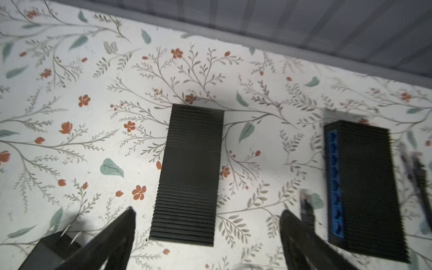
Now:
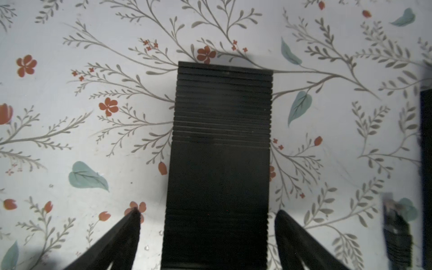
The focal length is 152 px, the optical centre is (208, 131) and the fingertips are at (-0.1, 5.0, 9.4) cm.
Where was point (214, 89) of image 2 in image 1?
[191, 119]
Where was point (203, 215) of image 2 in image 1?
[178, 193]
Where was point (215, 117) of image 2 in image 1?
[190, 134]
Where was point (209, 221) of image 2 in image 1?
[182, 195]
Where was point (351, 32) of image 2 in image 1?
[279, 89]
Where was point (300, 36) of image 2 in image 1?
[248, 90]
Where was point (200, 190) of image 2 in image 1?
[178, 176]
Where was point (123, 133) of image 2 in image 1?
[136, 142]
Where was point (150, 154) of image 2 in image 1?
[151, 156]
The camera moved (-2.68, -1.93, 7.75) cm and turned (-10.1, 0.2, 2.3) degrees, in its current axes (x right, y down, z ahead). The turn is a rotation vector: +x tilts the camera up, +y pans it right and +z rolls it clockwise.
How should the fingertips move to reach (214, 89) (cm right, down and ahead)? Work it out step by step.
Same point in image 1: (191, 119)
Lens distortion: small
Corrected for the turn = (191, 119) rotated by (10.1, -0.2, -2.3) degrees = (189, 92)
Shift in x = 189 - 214 = -25 px
Pixels from centre = 189 - 208 = -19 px
Depth = (focal length · move right - pixels from centre · move ahead) / shift = (152 · (-2.68) - (-19) · 7.75) / (-25) = (-407.36 - (-147.25)) / (-25) = -260.11 / (-25) = 10.4 cm
Right of the camera ≈ 0.4 cm
Down from the camera ≈ -2.7 cm
From the fingertips = (right, down, depth) - fingertips = (0.4, -2.7, 10.4) - (-0.1, 5.0, 9.4) = (0.5, -7.7, 1.0) cm
Would the fingertips close on that exact spot? no
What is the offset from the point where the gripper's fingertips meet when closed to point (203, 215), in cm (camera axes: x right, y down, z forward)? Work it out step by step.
Same point in image 1: (178, 193)
Lens distortion: small
Corrected for the turn = (178, 193) rotated by (10.1, -0.2, -2.3) degrees = (181, 165)
Shift in y = 165 - 215 = -50 px
Pixels from centre = 165 - 131 = 34 px
Depth = (focal length · move down - pixels from centre · move ahead) / shift = (152 · (-1.93) - 34 · 7.75) / (-50) = (-293.36 - 263.5) / (-50) = -556.86 / (-50) = 11.1 cm
Right of the camera ≈ -0.4 cm
Down from the camera ≈ 5.8 cm
From the fingertips = (right, down, depth) - fingertips = (-0.4, 5.8, 11.1) - (-0.1, 5.0, 9.4) = (-0.3, 0.8, 1.7) cm
Would the fingertips close on that exact spot? maybe
